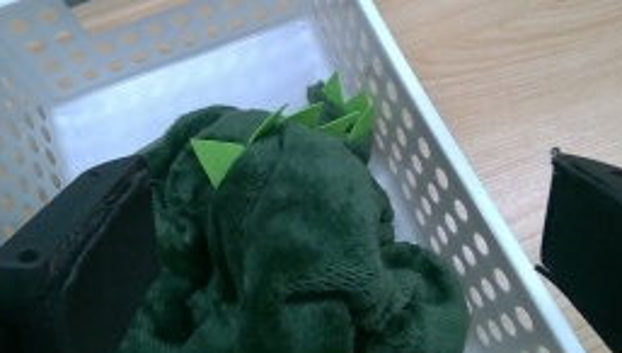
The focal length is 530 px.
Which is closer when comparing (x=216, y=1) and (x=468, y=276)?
(x=468, y=276)

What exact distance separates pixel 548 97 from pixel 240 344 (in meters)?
0.215

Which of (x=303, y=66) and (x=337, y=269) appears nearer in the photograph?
(x=337, y=269)

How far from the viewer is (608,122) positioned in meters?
0.277

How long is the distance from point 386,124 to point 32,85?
0.591 ft

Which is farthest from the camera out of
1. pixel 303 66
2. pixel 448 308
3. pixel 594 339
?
pixel 303 66

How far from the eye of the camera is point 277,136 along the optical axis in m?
0.191

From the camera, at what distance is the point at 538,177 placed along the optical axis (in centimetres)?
26.6

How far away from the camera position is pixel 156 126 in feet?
0.920

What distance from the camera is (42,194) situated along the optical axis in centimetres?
23.5

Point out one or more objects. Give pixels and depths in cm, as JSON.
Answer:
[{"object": "white perforated basket", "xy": [461, 228], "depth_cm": 20.3}, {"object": "dark green plush toy", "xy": [291, 274], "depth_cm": 14.4}]

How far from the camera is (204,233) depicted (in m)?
0.203

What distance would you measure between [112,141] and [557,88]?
0.242 meters

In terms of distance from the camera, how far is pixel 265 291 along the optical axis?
0.474 feet

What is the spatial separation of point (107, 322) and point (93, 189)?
2.0 cm

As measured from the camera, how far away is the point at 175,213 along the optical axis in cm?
20.6

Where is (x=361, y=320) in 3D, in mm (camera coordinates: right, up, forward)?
(16, -46, 169)

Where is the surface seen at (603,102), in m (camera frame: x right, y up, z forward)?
(0.155, 0.039, 0.281)
